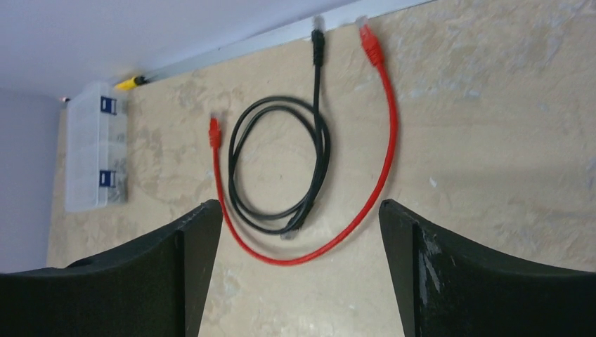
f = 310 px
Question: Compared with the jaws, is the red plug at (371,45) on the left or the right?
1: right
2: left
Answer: 1: right

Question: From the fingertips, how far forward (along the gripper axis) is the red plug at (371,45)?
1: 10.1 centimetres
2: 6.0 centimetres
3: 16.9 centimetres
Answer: 3: 16.9 centimetres

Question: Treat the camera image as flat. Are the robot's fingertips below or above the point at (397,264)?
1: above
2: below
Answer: 1: above

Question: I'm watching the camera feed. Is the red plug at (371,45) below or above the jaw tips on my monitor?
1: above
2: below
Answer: 1: above

